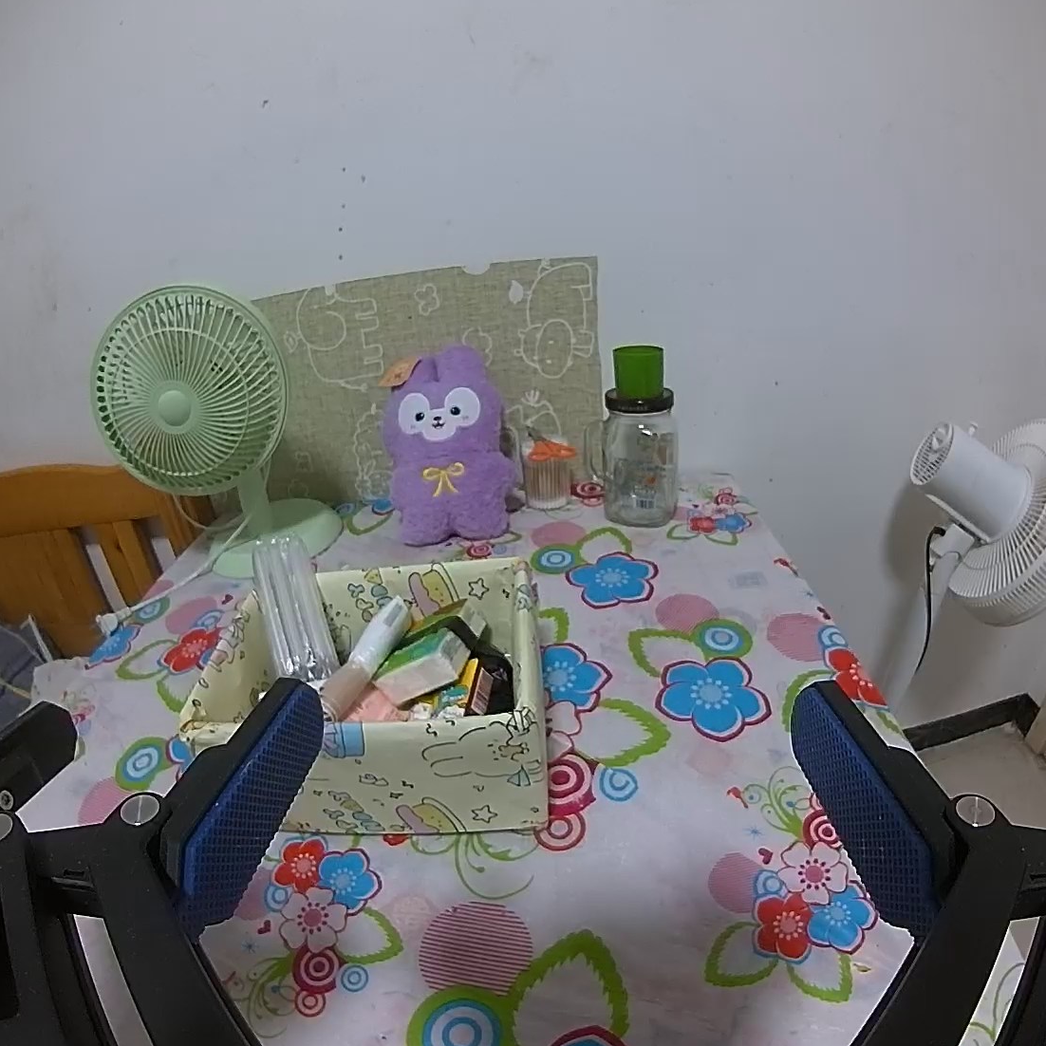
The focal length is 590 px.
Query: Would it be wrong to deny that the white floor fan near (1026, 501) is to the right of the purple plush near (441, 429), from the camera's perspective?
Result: yes
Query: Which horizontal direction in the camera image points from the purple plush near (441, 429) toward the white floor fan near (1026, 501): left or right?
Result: right
